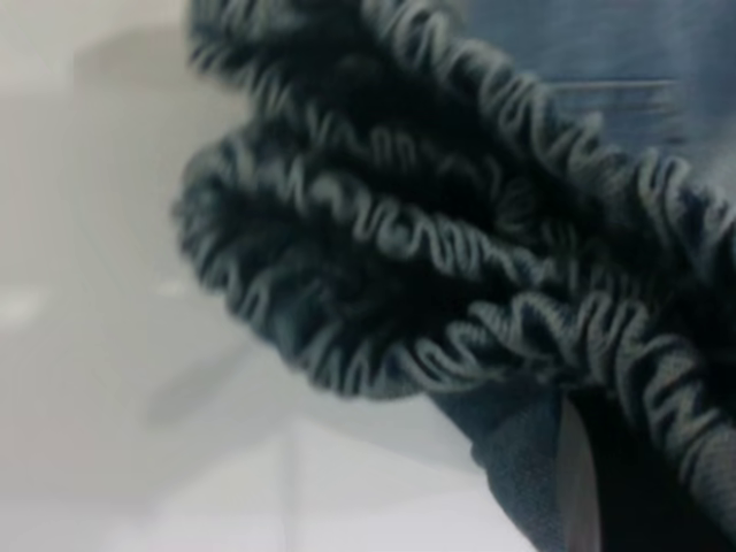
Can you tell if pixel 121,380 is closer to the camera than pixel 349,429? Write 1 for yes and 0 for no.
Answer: 1
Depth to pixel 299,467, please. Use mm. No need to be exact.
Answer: 203 mm
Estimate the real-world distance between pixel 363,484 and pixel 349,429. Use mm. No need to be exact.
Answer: 17 mm
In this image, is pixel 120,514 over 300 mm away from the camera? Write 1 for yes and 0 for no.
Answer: 0
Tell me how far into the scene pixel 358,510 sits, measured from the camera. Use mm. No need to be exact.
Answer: 211 mm
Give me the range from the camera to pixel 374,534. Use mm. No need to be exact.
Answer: 213 mm
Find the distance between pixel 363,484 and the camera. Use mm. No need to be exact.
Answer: 212 mm
